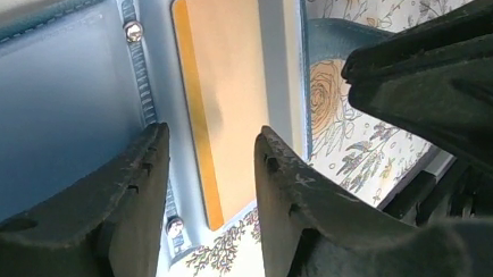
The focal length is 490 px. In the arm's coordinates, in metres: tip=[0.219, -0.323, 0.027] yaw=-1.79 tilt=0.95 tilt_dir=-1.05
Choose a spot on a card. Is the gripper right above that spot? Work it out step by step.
Card: pixel (233, 82)
Spot straight below the gripper: (195, 130)
Gap right in the picture ~ 0.017 m
Gap up in the picture ~ 0.012 m
Picture right, in the arm's axes = (cos(yaw), sin(yaw)) = (cos(-1.79), sin(-1.79)) = (-0.217, -0.976)
Picture up, in the arm's axes = (-sin(yaw), cos(yaw)) = (0.976, -0.217)
Move = gap right * picture right + gap up * picture up = 0.017 * (-0.217, -0.976) + 0.012 * (0.976, -0.217) = (0.008, -0.019) m
New position = tip + move = (0.219, -0.323) + (0.008, -0.019) = (0.227, -0.342) m
Distance to move = sqrt(0.008**2 + (-0.019)**2) = 0.021 m
Lined up (within 0.02 m)? 0.021 >= 0.02, so no
